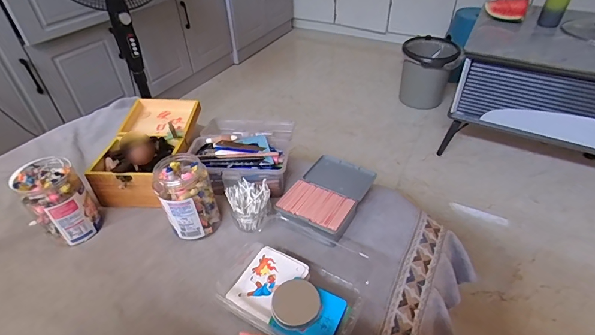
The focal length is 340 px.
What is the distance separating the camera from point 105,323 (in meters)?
0.487

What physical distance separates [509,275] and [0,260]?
124.8cm

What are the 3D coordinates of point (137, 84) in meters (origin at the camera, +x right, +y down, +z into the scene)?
(-0.648, -0.337, 1.434)

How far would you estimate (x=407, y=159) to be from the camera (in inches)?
58.95

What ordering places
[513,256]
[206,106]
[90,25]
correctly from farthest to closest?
[206,106] > [90,25] > [513,256]

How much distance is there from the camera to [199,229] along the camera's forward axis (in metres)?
0.580

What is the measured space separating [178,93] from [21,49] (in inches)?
31.17

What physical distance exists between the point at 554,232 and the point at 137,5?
1.676 metres

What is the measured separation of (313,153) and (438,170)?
55.5 centimetres

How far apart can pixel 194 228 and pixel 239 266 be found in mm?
122

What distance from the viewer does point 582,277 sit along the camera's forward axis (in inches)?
39.70

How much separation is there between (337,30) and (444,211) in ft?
6.132

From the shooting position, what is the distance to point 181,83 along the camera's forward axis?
1952mm

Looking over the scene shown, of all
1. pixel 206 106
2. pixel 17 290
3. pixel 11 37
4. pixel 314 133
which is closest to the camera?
pixel 17 290

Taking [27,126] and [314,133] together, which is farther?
[314,133]

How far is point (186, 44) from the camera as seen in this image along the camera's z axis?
1.859 meters

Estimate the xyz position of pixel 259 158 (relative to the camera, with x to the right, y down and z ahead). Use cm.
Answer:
(-7.0, -1.6, 64.9)

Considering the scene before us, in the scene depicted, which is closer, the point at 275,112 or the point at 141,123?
the point at 141,123

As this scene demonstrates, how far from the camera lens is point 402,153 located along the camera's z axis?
1.514 metres

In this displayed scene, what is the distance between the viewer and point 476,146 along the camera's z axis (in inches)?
60.14

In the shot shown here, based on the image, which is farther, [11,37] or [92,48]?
[92,48]

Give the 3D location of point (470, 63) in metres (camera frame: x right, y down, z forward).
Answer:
(0.616, -0.370, 1.212)

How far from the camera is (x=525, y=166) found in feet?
4.629
